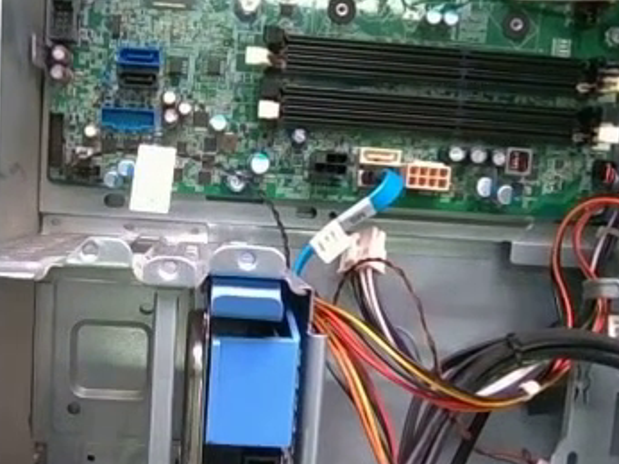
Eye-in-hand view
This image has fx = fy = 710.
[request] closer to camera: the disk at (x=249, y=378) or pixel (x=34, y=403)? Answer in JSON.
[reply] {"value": "disk at (x=249, y=378)"}
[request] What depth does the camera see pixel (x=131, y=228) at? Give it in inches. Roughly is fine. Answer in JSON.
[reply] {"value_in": 12}
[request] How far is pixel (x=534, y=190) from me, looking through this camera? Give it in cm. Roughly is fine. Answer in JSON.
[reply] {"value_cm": 32}
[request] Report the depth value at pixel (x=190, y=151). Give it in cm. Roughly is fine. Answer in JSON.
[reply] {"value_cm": 30}
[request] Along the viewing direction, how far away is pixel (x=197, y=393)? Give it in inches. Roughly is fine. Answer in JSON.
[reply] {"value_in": 7}
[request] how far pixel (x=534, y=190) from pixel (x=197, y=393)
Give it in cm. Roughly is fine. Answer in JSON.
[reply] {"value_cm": 20}
